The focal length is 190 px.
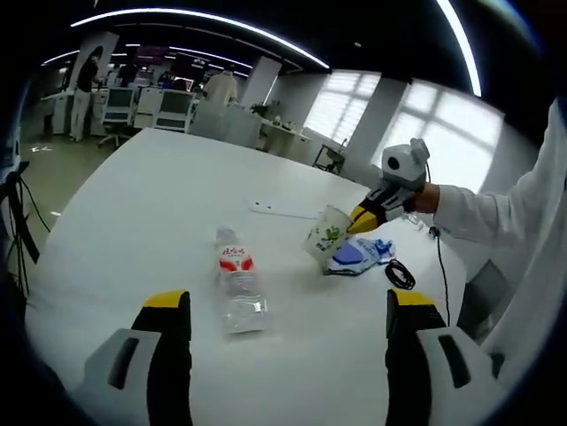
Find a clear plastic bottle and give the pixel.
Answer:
(237, 280)

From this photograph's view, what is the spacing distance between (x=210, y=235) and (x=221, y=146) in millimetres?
621

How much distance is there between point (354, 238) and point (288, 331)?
16.87 inches

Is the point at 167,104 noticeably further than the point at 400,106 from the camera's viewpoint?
No

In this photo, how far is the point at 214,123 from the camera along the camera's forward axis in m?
0.973

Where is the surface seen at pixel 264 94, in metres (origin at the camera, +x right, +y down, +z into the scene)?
(-0.772, -3.695, 5.086)

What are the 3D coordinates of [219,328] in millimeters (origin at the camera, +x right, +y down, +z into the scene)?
(-88, 149, 191)

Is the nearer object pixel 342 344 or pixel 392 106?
pixel 342 344

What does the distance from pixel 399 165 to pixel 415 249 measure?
736mm

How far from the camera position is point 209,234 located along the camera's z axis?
33.0cm

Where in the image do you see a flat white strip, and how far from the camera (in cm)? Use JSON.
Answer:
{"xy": [279, 209], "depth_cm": 52.7}

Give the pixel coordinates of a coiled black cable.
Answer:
[400,273]

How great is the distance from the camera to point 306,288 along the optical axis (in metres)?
0.317

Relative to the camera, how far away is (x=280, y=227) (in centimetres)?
45.5

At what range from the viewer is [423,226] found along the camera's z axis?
134.9cm

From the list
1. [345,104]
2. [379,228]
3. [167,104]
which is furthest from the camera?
[345,104]

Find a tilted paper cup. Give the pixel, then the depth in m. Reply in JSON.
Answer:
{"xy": [325, 238], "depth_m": 0.294}

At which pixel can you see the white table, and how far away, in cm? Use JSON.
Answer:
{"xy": [151, 195], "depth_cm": 33.2}

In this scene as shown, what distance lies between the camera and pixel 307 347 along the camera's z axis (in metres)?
0.214

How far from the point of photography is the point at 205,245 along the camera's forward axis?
0.998 ft

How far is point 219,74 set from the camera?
1.938 m

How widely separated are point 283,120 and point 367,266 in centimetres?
577.7
